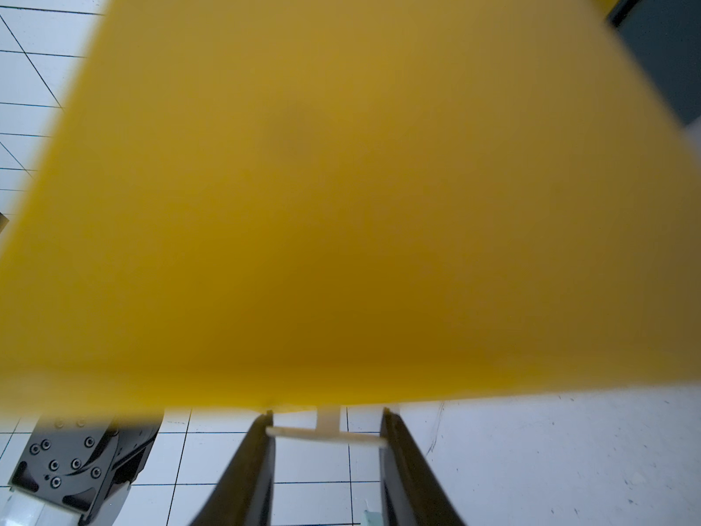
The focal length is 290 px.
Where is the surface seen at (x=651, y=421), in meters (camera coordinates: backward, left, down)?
(-0.176, -0.166, 0.082)

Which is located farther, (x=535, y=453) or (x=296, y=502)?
(x=296, y=502)

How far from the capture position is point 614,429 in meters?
0.20

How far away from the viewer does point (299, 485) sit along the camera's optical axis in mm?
578

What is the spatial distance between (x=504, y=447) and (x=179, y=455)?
1.949 feet

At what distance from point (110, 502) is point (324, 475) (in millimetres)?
480

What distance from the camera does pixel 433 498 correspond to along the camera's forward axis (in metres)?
0.06

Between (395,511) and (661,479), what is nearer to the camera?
(395,511)

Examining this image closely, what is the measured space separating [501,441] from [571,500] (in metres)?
0.08

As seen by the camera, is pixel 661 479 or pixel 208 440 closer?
pixel 661 479

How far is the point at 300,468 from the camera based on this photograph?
0.59 m

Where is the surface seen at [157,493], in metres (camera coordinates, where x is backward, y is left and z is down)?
(-0.530, 0.368, 0.409)

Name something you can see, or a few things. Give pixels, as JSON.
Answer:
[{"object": "white drawer handle", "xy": [327, 436]}]

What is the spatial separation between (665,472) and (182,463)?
0.69 meters

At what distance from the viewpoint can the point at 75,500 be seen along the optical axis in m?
0.18

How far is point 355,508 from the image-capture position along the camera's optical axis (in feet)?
1.88

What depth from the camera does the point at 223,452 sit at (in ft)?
1.91

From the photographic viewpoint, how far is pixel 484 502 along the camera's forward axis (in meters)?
0.33
